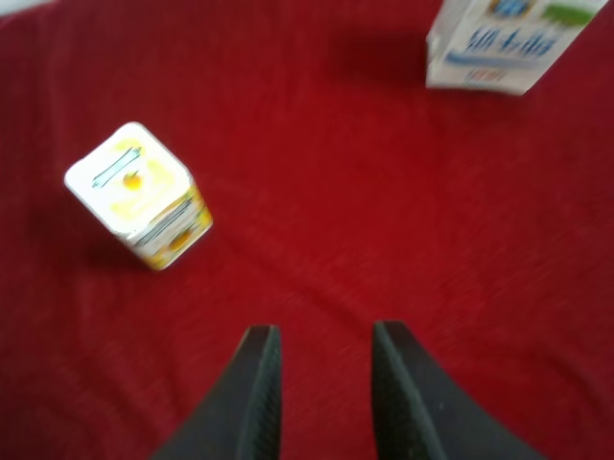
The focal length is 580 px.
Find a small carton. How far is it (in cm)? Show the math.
Position in the image: (132, 184)
Endpoints: (108, 229), (177, 160)
Apparent span = √((177 - 108)² + (229 - 160)²) = 98 px
Real span ≈ 4.4 cm
Distance from the camera = focal length × real span / apparent span = 580 × 4.4 / 98 = 26.0 cm
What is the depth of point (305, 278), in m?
0.335
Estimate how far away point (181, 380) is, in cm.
31.7
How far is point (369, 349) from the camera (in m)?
0.325
